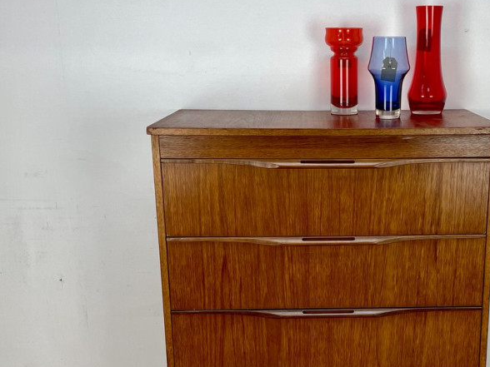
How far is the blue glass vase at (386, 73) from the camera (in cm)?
200.8
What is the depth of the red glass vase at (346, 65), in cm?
206.4
